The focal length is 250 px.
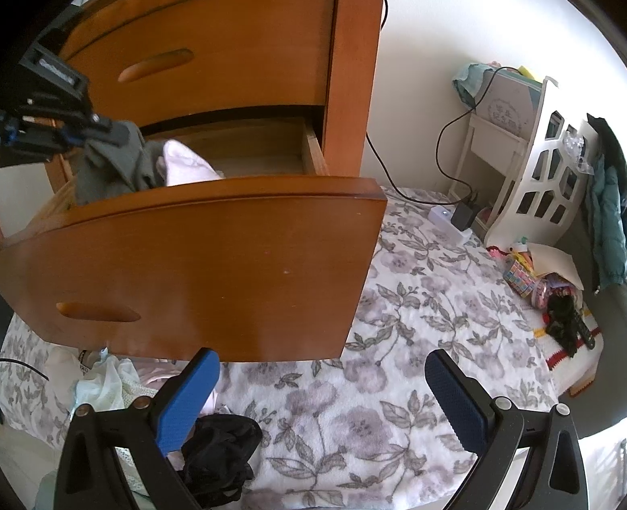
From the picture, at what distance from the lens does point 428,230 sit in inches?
20.74

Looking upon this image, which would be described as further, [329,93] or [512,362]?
[512,362]

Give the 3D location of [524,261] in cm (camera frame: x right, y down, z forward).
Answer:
(49.6, 0.1, 42.4)

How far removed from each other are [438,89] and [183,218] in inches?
27.29

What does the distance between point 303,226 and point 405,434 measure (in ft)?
0.933

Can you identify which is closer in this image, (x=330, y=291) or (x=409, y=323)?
(x=330, y=291)

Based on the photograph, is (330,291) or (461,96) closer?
(330,291)

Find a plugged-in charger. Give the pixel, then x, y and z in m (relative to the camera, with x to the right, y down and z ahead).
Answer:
[463, 215], at (0.329, -0.095, 0.471)

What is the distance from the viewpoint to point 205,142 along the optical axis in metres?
0.331

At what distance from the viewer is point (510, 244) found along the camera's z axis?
1.644 ft

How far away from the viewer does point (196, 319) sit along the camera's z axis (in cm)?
13.3

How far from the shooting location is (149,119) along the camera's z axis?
20.6 centimetres

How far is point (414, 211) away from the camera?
58.3 cm

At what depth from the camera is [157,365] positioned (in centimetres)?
19.8

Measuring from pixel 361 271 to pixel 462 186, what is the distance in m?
0.745

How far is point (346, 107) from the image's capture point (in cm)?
22.6

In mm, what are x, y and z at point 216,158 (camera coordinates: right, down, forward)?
(-154, -155, 351)

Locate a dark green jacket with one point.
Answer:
[608,219]

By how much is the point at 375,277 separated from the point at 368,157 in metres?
0.367
